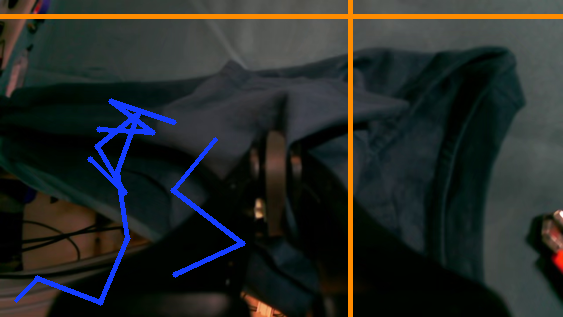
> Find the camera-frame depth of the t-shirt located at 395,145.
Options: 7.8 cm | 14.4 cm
14.4 cm
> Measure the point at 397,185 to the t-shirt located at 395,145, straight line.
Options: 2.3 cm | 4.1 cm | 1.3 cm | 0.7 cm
2.3 cm
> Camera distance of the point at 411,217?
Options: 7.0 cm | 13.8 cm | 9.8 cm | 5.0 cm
13.8 cm
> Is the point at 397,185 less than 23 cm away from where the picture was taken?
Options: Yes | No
Yes
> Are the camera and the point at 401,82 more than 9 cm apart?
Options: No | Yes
Yes
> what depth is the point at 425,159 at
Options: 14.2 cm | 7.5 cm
14.2 cm
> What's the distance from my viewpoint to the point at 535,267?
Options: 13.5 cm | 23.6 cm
13.5 cm
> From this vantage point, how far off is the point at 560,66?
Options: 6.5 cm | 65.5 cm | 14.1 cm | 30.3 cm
14.1 cm
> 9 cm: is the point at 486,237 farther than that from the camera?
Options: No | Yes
Yes
